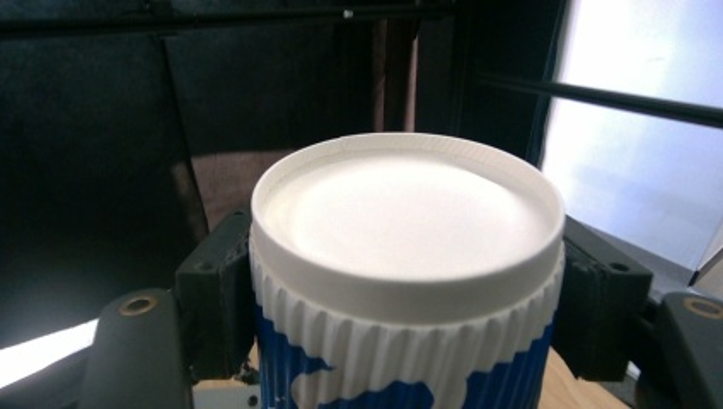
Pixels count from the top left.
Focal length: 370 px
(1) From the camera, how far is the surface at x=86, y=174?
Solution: 1.01 m
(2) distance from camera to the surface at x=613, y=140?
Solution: 1.51 m
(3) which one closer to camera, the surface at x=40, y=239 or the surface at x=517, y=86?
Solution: The surface at x=40, y=239
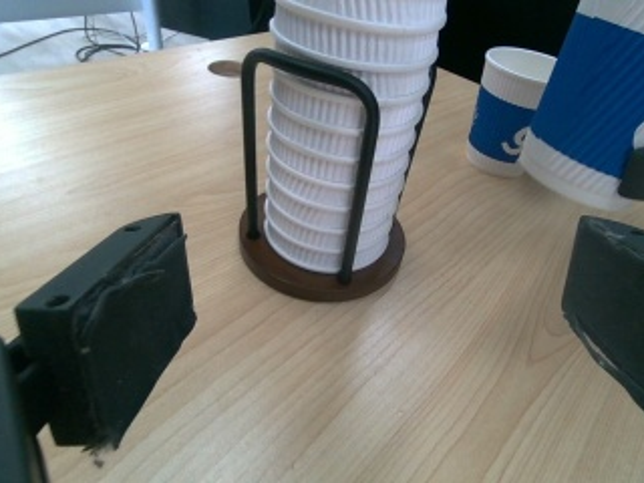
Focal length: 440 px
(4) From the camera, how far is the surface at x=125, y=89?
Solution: 0.43 m
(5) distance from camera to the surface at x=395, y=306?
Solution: 0.26 m
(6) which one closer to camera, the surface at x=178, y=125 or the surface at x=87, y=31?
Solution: The surface at x=178, y=125
